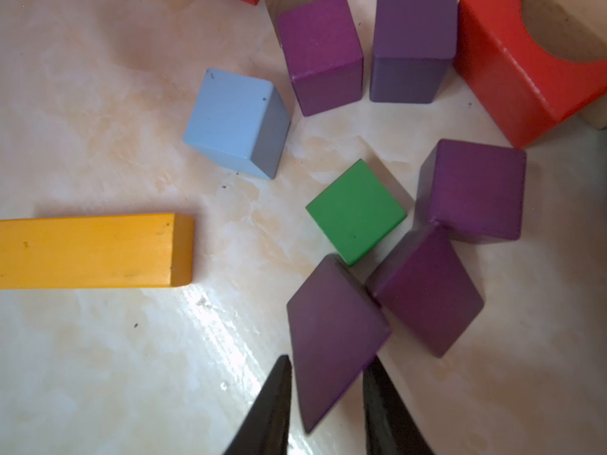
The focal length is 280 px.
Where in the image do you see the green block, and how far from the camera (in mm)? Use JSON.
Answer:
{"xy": [356, 211], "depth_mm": 109}

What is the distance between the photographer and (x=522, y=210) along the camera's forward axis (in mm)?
85

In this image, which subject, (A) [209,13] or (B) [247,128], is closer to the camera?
(B) [247,128]

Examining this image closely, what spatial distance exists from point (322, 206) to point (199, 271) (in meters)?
0.066

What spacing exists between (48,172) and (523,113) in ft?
0.739

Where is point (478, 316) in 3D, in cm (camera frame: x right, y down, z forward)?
(7.2, 3.4, 11.0)

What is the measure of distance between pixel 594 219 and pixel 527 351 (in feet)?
0.191

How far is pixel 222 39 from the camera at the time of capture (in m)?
0.144

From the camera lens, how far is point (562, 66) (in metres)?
0.088

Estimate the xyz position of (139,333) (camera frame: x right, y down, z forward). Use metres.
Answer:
(-0.075, 0.045, 0.136)

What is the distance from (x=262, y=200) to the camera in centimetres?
13.2

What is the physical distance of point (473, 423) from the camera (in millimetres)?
107

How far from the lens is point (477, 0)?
0.095 metres

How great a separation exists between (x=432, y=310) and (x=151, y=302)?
123mm

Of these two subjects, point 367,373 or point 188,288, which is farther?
point 188,288

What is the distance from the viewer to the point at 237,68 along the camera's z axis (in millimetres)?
141

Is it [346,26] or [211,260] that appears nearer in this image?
[346,26]

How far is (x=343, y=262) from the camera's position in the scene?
0.121 m
